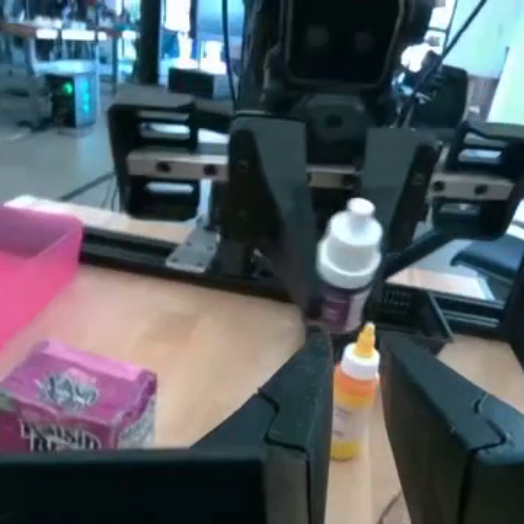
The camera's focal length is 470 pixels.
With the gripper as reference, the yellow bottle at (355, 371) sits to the right.
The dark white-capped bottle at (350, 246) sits 1.3 in from the gripper's fingertips.
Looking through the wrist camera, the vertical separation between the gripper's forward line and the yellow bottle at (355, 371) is 5.3 in down.
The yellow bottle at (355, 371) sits 13.6 in from the camera.
